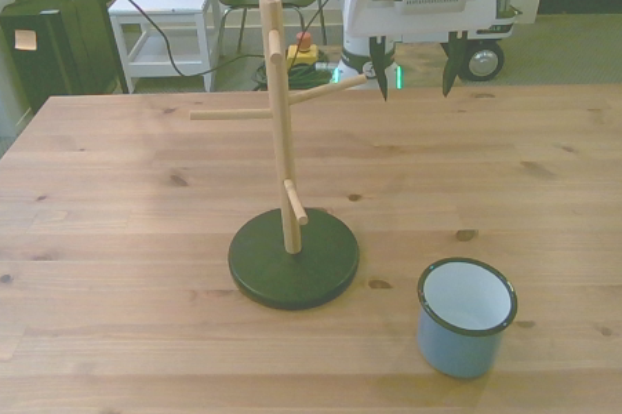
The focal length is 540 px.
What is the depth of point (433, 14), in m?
0.701
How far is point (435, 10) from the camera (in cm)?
69.8
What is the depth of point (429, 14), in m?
0.701
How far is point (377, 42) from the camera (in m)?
0.726
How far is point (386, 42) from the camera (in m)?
0.726
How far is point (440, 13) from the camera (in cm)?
70.0
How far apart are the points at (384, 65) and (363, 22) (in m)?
0.072
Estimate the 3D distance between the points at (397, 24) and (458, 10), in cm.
8.0
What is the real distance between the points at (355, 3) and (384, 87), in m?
0.133
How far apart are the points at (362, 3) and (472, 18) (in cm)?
14.8
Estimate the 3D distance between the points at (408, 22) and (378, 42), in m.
0.047
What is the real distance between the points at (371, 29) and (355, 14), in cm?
3.1
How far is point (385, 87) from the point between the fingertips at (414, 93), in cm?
4.8
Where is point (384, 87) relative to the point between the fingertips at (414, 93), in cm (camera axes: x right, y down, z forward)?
-4.7, -0.7, -1.7
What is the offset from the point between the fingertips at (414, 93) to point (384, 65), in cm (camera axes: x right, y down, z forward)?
-4.9, -3.6, -3.2
